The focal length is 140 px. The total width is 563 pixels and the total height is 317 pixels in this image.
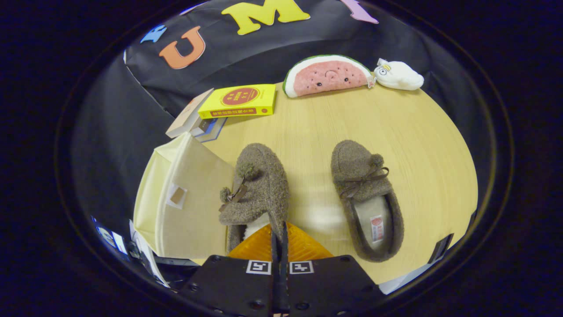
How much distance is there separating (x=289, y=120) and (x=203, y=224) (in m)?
0.36

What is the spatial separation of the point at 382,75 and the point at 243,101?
50.0 centimetres

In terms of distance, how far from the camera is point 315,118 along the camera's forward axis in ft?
1.19

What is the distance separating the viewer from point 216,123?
0.46 metres

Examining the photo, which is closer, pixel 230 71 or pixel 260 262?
pixel 260 262

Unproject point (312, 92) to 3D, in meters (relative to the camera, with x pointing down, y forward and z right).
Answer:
(-0.258, 0.408, 0.088)

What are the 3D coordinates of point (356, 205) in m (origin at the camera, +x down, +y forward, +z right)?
(0.067, 0.160, 0.093)

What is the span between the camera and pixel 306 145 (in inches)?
12.62

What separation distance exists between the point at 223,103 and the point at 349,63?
1.455ft

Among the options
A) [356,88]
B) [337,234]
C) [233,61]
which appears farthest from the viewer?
[233,61]

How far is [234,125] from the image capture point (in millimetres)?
452

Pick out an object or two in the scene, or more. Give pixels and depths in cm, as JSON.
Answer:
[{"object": "yellow book", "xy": [240, 101], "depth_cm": 41.3}, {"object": "tabletop", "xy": [396, 127], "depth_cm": 26.9}, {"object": "storage box", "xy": [176, 198], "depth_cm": 16.7}]

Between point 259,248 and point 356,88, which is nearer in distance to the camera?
point 259,248

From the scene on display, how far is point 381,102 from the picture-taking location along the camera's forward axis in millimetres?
330

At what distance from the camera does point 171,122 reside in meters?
0.75

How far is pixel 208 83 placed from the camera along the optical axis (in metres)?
0.60

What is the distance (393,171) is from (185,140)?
0.40 m

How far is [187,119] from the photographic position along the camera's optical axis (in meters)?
0.40
